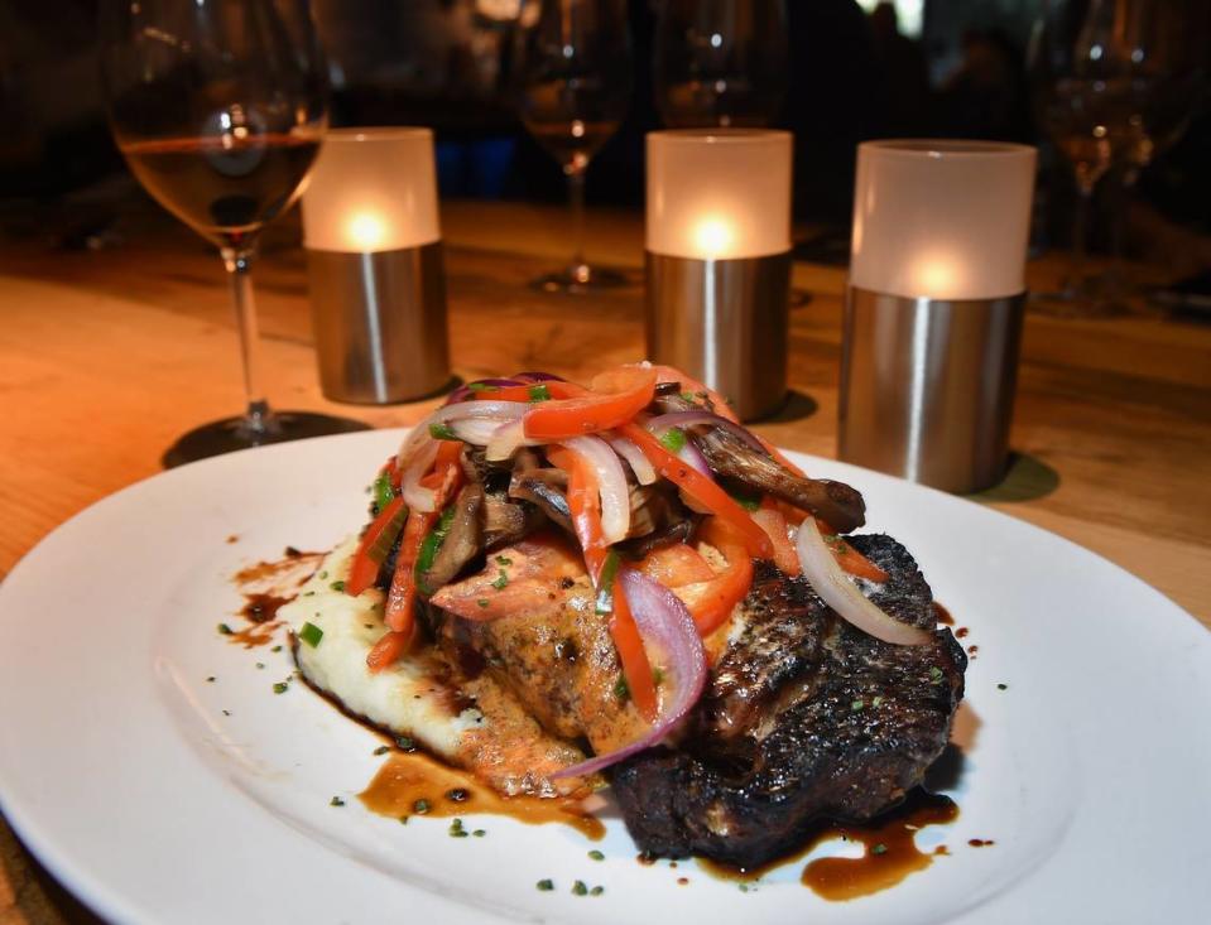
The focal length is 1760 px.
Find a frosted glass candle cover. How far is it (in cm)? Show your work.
Pixel: (942, 218)
Opposite edges: (854, 227), (1029, 210)
Span in the image = √((1029 - 854)² + (227 - 210)²) = 176 px
Physical span ≈ 6.2 cm
Depth = focal length · physical span / span in the image = 1760 · 6.2 / 176 = 62.0 cm
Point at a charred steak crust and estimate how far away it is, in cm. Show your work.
Pixel: (799, 722)
Opposite edges: (643, 848), (933, 616)
Span in the image = √((933 - 643)² + (848 - 616)²) = 371 px
Physical span ≈ 9.4 cm
Depth = focal length · physical span / span in the image = 1760 · 9.4 / 371 = 44.6 cm
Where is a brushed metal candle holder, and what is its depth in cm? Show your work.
Pixel: (928, 388)
Opposite edges: (916, 299), (943, 489)
Span in the image = √((943 - 916)² + (489 - 299)²) = 192 px
Physical span ≈ 6.9 cm
Depth = focal length · physical span / span in the image = 1760 · 6.9 / 192 = 63.2 cm
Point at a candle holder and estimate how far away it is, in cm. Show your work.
Pixel: (935, 308)
Opposite edges: (922, 480), (947, 141)
Span in the image = √((947 - 922)² + (480 - 141)²) = 340 px
Physical span ≈ 12.1 cm
Depth = focal length · physical span / span in the image = 1760 · 12.1 / 340 = 62.6 cm
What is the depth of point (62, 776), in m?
0.423
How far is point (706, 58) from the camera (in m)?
0.839
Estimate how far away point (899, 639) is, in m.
0.459
